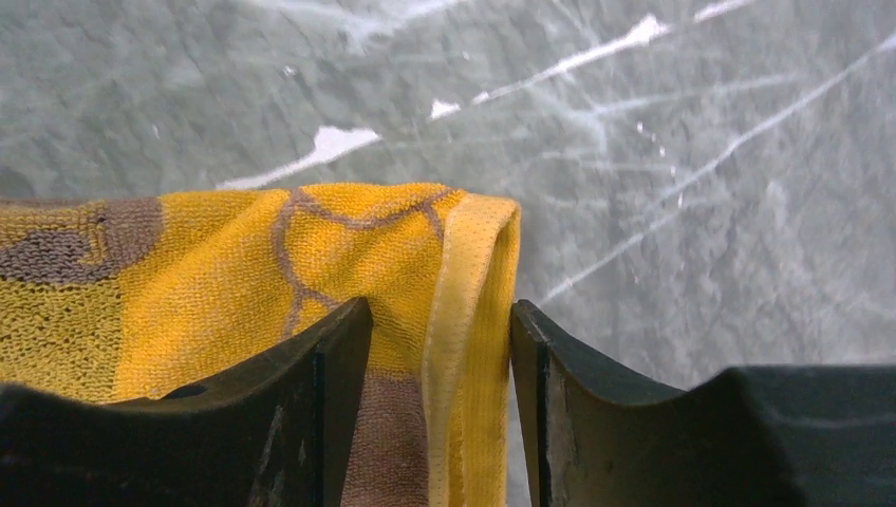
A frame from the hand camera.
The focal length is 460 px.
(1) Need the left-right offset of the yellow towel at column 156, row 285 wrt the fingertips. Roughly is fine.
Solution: 8 centimeters left
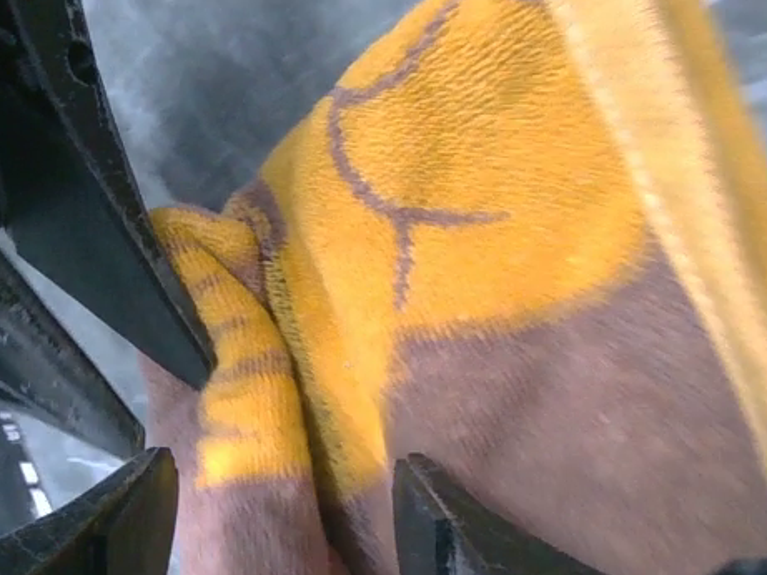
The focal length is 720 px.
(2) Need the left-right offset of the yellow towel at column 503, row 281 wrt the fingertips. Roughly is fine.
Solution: 4 centimeters right
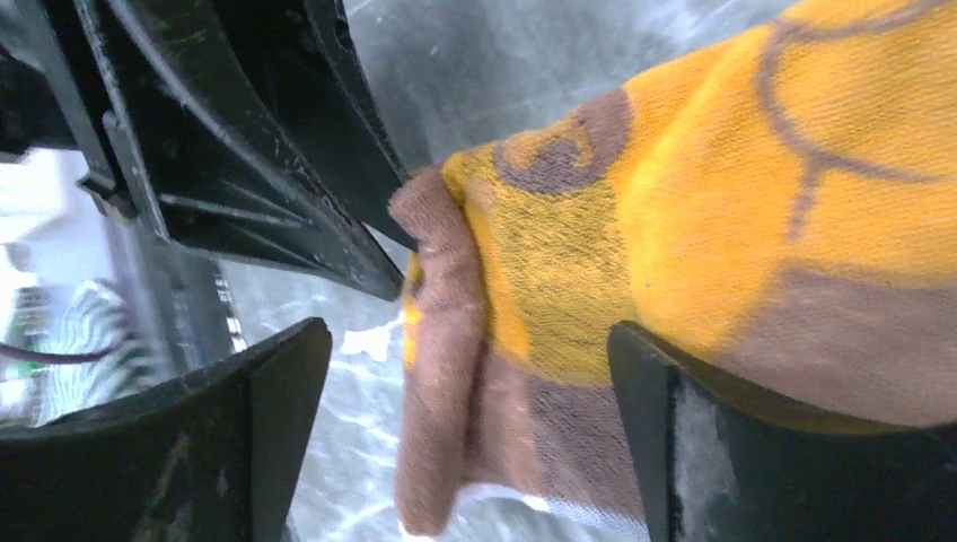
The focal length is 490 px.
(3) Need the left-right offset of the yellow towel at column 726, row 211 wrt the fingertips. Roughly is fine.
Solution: 6 centimeters right
